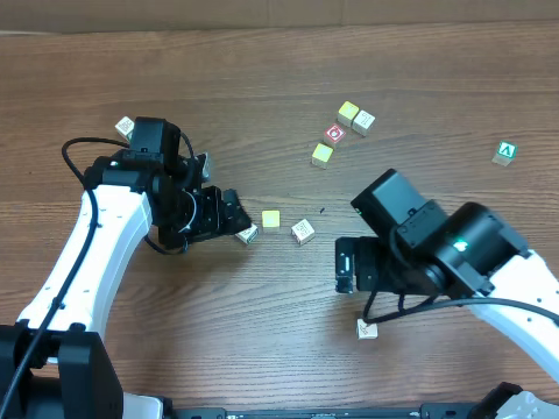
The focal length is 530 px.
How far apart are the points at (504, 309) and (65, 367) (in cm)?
35.5
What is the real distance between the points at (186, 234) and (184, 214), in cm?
4.8
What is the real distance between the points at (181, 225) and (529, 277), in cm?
43.2
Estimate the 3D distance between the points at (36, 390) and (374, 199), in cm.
35.2
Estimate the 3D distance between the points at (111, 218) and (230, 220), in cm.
23.0
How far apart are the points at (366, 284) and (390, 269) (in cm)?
4.5
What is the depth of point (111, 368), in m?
0.460
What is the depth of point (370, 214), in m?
0.544
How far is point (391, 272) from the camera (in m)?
0.593
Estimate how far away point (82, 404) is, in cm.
42.5
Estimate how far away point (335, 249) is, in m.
0.649
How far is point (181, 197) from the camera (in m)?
0.693
